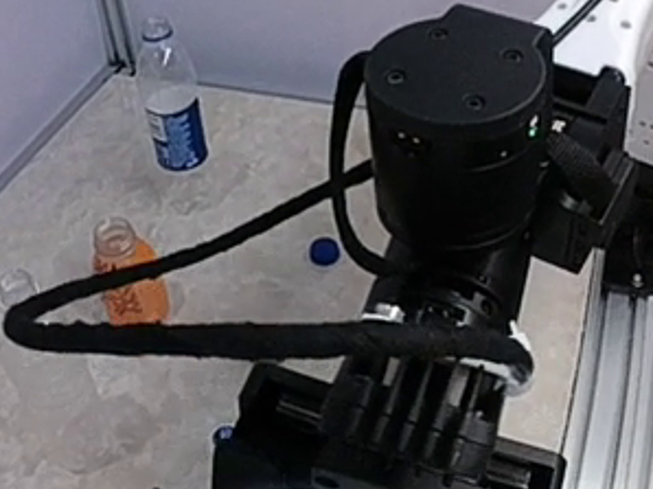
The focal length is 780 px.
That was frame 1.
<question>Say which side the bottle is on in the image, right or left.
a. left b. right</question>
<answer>a.</answer>
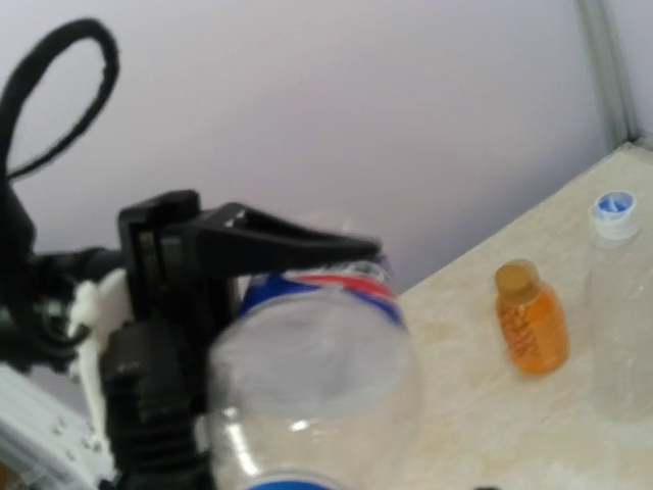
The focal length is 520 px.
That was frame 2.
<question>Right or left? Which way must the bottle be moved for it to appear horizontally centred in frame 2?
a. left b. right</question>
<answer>a.</answer>
